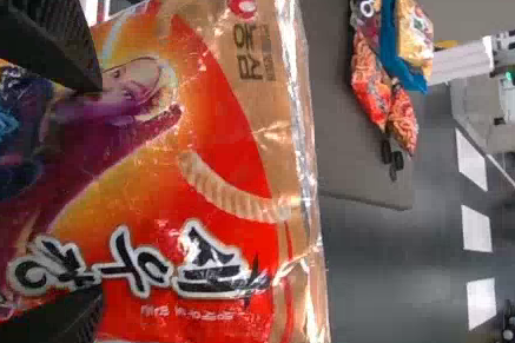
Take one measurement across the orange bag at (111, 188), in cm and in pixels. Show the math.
Actual span ≈ 11.7 cm
Opposite edges: (111, 20), (111, 337)
Apparent span = 337 - 20 = 317 px
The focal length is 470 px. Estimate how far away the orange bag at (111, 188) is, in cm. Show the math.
Depth = focal length · actual span / apparent span = 470 · 11.7 / 317 = 17.3 cm
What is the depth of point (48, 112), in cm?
17.1
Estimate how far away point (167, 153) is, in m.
0.157
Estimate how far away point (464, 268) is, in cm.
505.4
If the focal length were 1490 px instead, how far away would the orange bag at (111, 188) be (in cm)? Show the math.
Depth = focal length · actual span / apparent span = 1490 · 11.7 / 317 = 55.0 cm
